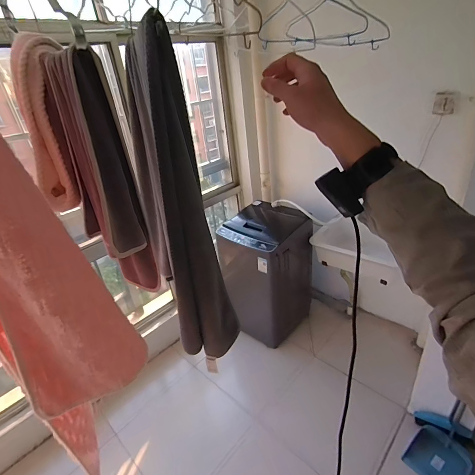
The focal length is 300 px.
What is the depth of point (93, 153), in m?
0.479
